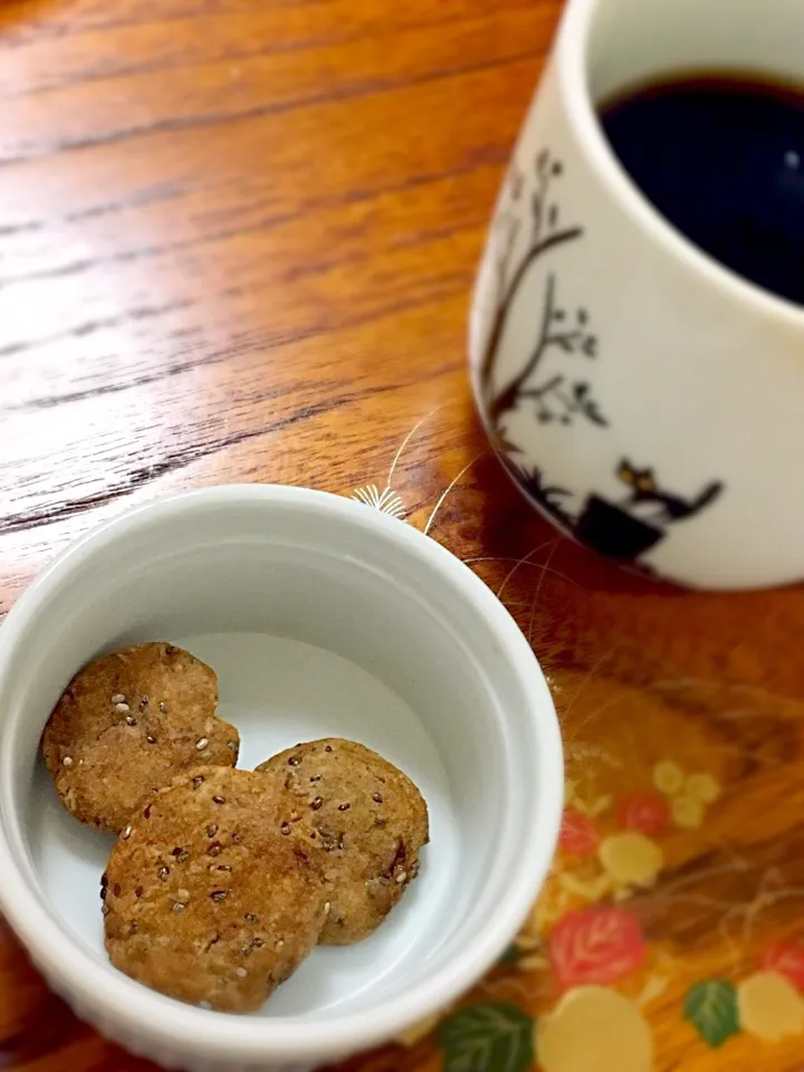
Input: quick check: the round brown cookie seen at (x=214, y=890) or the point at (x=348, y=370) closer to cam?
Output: the round brown cookie seen at (x=214, y=890)
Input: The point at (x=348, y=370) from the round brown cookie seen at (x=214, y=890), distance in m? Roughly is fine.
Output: 0.11 meters
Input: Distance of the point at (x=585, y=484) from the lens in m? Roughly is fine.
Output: 0.27 meters
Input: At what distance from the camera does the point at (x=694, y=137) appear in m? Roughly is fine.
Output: 0.27 meters
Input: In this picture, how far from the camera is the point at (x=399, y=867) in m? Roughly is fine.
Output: 0.28 meters
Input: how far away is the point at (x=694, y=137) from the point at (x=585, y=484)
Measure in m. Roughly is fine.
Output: 0.06 meters
